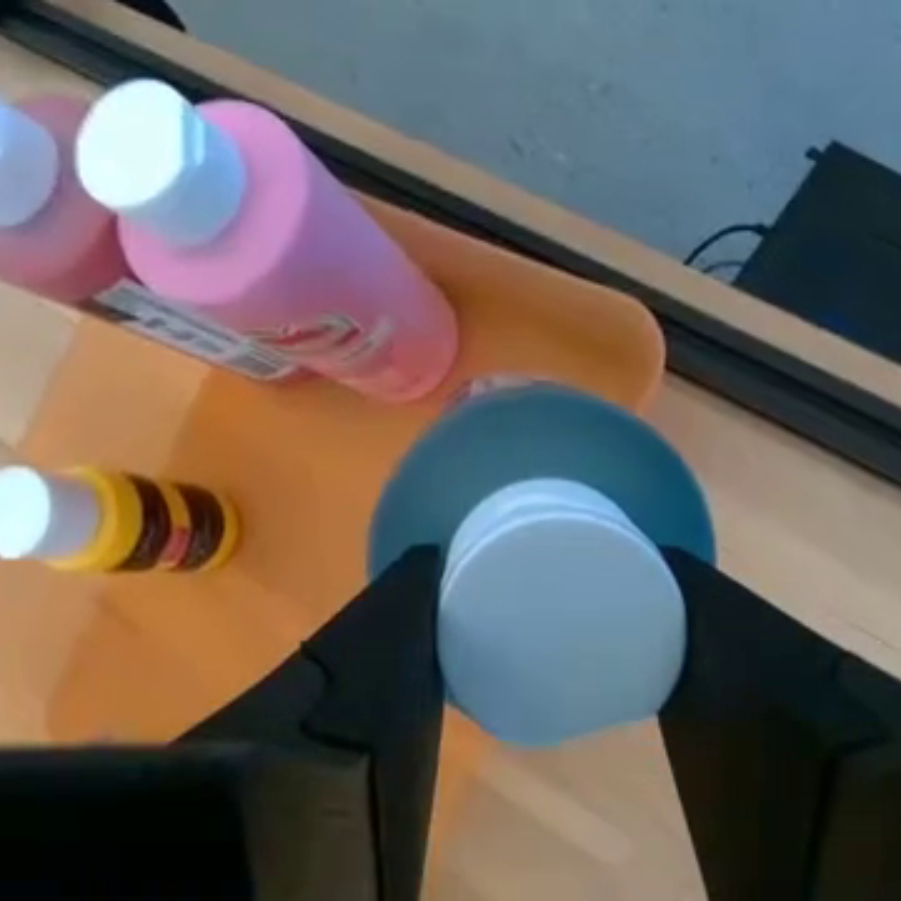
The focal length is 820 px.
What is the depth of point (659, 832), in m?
0.27
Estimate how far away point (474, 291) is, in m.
0.29
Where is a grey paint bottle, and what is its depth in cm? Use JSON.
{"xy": [546, 576], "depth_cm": 9.0}
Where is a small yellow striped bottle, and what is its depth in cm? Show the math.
Position in the image: (106, 519)
Opposite edges: (103, 573), (106, 470)
Apparent size = sqrt((106 - 103)^2 + (573 - 470)^2) = 103 px
Actual size ≈ 3.3 cm
Distance from the camera = focal length * actual size / apparent size = 820 * 3.3 / 103 = 26.3 cm
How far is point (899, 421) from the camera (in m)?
0.26
